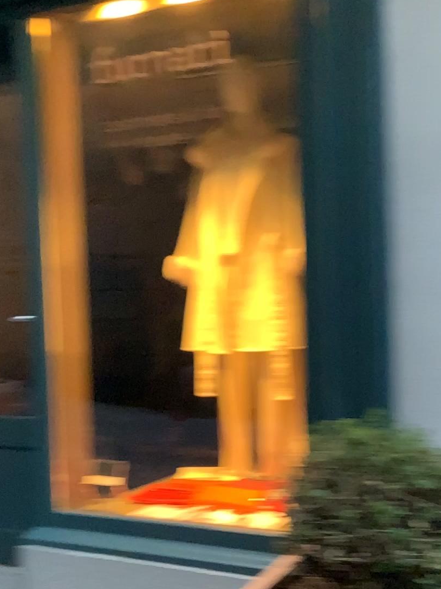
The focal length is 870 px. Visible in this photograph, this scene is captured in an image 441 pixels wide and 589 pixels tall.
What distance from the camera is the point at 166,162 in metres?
3.37

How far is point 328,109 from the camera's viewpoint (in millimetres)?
2373

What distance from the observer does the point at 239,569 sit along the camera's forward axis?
2.53 m

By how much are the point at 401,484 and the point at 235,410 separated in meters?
1.46

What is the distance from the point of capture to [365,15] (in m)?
2.34

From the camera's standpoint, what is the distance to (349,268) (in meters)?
2.39

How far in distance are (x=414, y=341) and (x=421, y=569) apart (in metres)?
0.74

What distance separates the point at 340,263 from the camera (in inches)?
94.1

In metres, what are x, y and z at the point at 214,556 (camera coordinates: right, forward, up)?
(-0.02, 2.59, -0.79)

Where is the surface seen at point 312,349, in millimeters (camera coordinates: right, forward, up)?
(253, 2384, -152)

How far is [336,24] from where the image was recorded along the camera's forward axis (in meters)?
2.36

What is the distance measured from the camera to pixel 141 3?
285 centimetres

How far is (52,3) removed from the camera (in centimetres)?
290

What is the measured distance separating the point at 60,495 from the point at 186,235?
3.52 ft

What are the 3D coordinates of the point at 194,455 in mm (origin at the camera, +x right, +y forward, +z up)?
(-94, 3121, -583)
